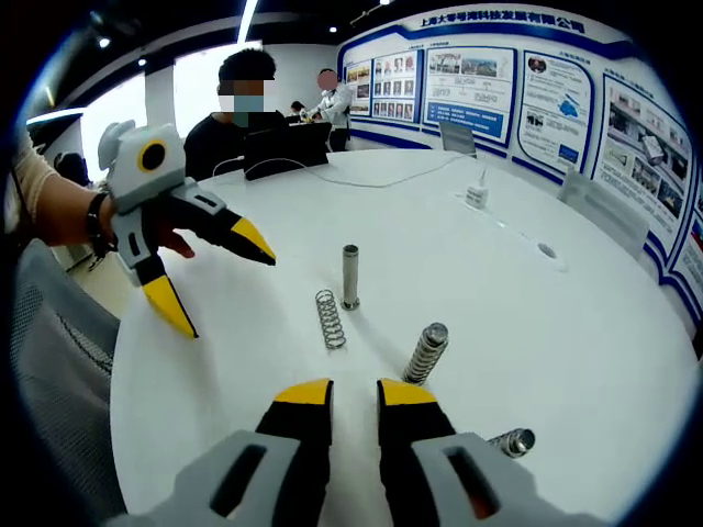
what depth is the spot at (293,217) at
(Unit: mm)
328 mm.
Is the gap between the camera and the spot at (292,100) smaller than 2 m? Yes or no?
No.
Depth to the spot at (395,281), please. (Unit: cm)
22.6 cm.
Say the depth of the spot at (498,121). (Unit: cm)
150.7 cm.
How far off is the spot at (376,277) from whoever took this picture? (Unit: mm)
229 mm.
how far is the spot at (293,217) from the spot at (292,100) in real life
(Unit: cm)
454.5 cm.
